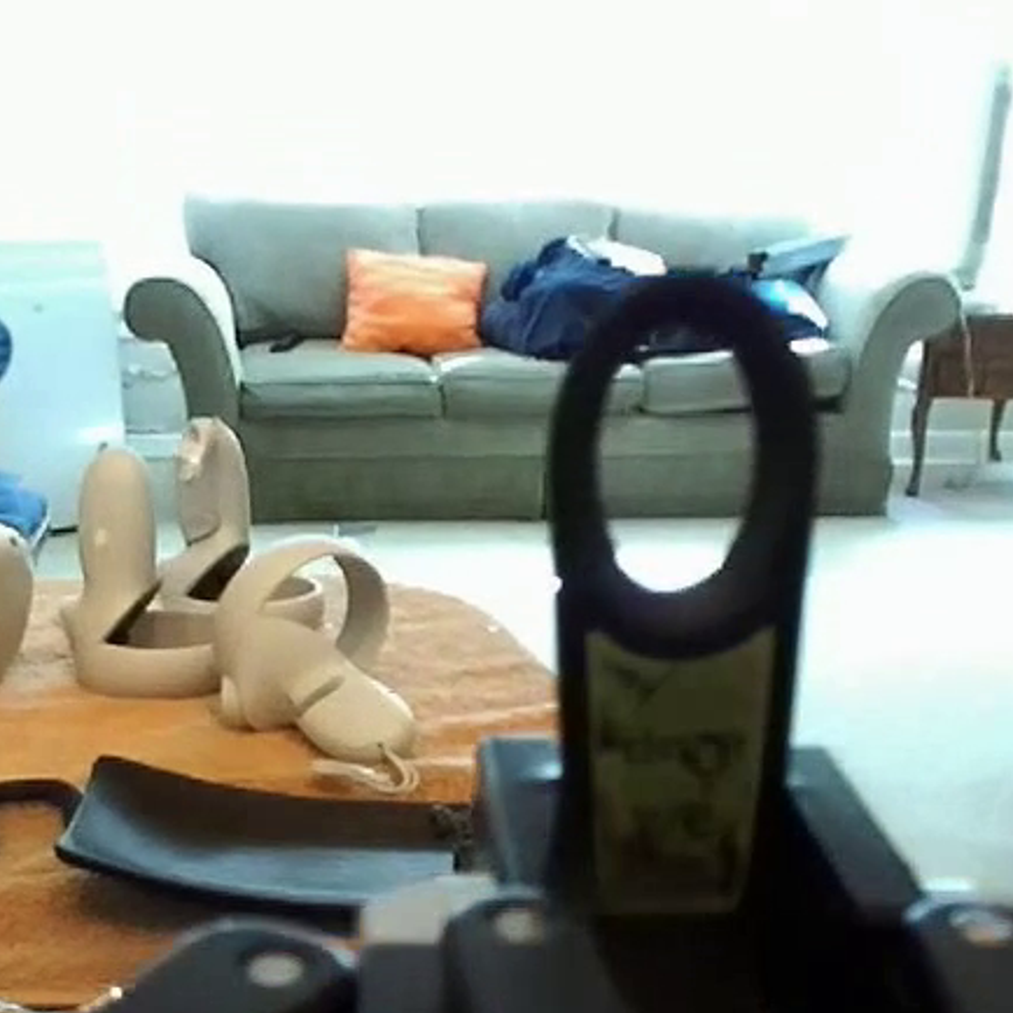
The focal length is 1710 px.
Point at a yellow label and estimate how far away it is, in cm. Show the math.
Pixel: (680, 708)
Edges: (591, 771), (759, 771)
Span in the image = 759 - 591 = 168 px
True span ≈ 1.5 cm
Distance from the camera = focal length × true span / span in the image = 1710 × 1.5 / 168 = 15.3 cm
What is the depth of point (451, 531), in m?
4.588
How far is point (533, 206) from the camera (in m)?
4.756
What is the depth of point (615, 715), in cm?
14.7
